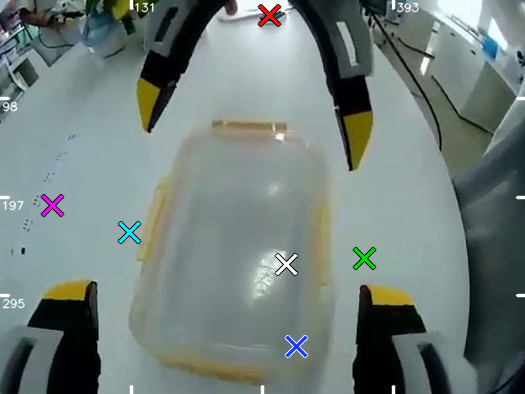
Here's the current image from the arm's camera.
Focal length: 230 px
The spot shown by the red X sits forty-eight centimetres from the camera.
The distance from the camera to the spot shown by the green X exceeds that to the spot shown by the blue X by four centimetres.
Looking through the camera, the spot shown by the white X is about nineteen centimetres away.
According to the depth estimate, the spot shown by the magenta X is twenty-one centimetres from the camera.
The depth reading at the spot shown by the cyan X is twenty centimetres.
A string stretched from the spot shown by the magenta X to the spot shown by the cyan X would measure fifteen centimetres.
